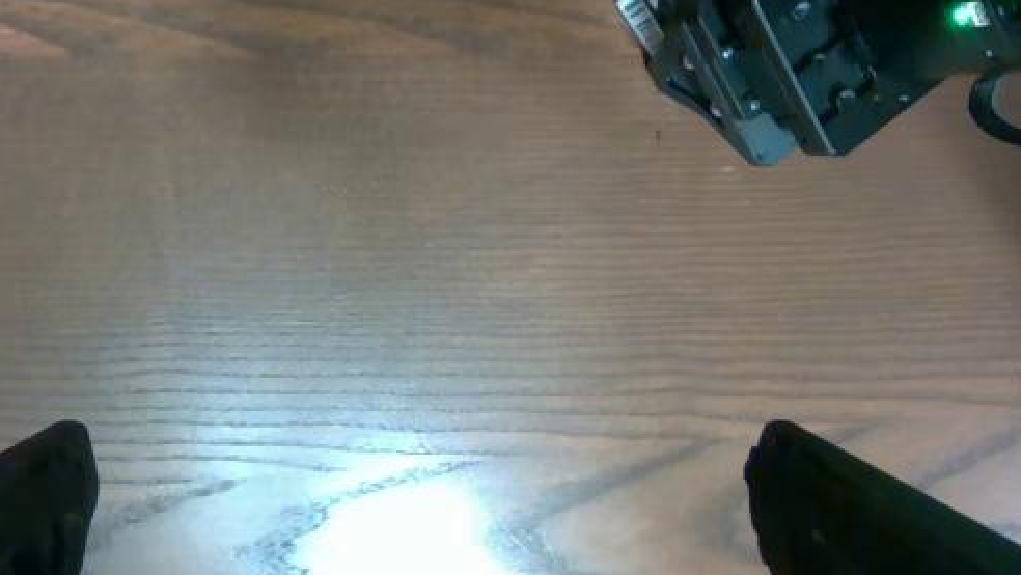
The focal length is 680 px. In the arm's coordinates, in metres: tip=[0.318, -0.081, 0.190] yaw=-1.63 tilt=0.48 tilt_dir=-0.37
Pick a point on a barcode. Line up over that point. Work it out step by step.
Barcode: pixel (631, 5)
Spot straight below the gripper: (344, 300)
Error right in the image ≈ 0.125 m
Error up in the image ≈ 0.132 m
Image right, in the arm's axes = (cos(yaw), sin(yaw)) = (cos(-1.63), sin(-1.63)) = (-0.059, -0.998)
Image up, in the arm's axes = (-sin(yaw), cos(yaw)) = (0.998, -0.059)
Move = error right * image right + error up * image up = 0.125 * (-0.059, -0.998) + 0.132 * (0.998, -0.059) = (0.124, -0.133) m
Target = tip + move = (0.318, -0.081) + (0.124, -0.133) = (0.442, -0.214) m
Length of the move = sqrt(0.124^2 + (-0.133)^2) = 0.182 m
Already lined up (within 0.02 m)? 0.182 >= 0.02, so no
